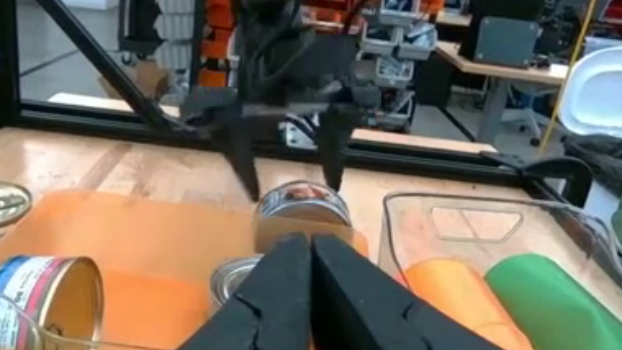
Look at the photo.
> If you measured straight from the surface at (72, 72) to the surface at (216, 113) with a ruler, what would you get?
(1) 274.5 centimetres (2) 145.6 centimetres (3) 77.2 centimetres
1
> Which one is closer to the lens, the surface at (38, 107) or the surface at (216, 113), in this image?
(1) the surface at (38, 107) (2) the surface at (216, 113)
2
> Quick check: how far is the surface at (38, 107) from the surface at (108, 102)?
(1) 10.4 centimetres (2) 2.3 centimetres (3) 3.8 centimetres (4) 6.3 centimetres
1
